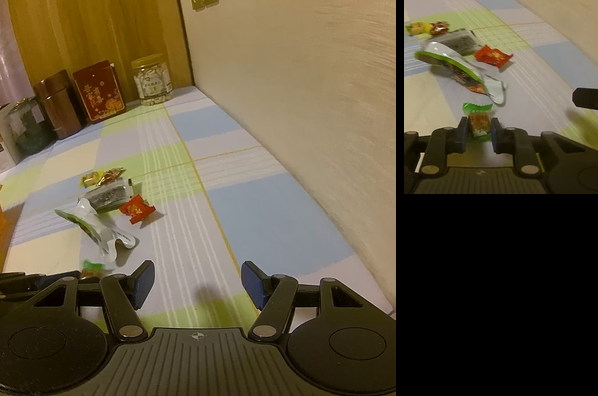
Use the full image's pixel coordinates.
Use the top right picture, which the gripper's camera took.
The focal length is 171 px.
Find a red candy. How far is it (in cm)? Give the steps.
Position in the image: (493, 55)
Endpoints: (477, 51), (507, 61)
Size in pixels = √((507 - 477)² + (61 - 51)²) = 32 px
Physical size ≈ 4.6 cm
Depth = focal length × physical size / size in pixels = 171 × 4.6 / 32 = 24.6 cm
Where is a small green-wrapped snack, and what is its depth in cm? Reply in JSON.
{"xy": [478, 120], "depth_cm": 15.1}
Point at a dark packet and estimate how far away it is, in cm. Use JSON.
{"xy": [460, 40], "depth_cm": 23.9}
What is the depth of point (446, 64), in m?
0.190
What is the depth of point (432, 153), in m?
0.072
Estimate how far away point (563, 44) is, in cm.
32.0
